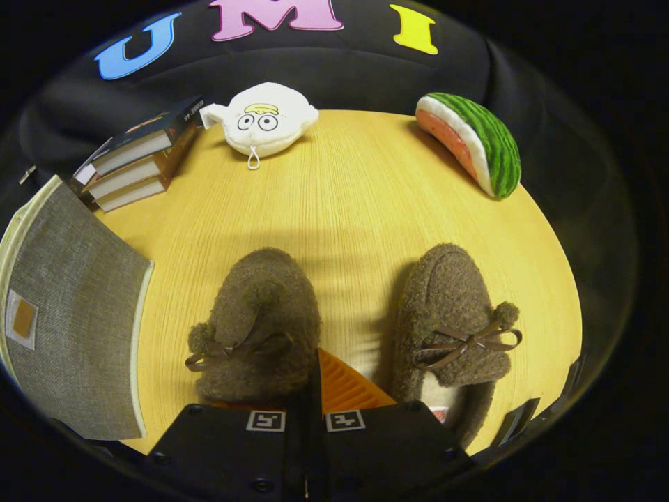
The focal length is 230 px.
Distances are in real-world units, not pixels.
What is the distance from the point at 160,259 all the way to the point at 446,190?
1.316 ft

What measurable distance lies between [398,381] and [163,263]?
27.6 cm

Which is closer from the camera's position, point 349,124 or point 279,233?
point 279,233

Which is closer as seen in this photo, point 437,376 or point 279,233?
point 437,376

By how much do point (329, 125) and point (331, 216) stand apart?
0.298 m

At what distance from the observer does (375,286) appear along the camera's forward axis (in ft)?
0.696

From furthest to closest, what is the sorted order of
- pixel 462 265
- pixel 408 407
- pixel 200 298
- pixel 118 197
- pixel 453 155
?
1. pixel 453 155
2. pixel 118 197
3. pixel 200 298
4. pixel 462 265
5. pixel 408 407

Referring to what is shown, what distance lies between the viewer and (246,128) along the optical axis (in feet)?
0.889

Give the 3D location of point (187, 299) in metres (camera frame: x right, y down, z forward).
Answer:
(-0.149, 0.056, 0.193)

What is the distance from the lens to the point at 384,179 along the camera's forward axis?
1.004 ft

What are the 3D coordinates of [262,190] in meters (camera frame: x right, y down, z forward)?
(-0.095, -0.094, 0.288)

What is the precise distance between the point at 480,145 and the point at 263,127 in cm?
32.1

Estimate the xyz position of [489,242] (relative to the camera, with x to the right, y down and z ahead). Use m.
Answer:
(0.203, -0.014, 0.248)

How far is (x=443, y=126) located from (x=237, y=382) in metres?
0.464

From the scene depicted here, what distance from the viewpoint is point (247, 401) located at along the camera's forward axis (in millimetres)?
78

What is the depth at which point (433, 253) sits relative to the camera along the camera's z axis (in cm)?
17.1

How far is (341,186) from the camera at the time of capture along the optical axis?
293 millimetres

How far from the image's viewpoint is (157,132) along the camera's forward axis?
0.198 meters

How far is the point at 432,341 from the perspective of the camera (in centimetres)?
12.9

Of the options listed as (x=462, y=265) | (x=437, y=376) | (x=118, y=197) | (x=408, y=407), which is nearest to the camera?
(x=408, y=407)

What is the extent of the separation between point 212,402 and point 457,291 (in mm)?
170

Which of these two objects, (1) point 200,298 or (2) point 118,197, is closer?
(1) point 200,298

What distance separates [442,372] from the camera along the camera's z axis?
0.116 m
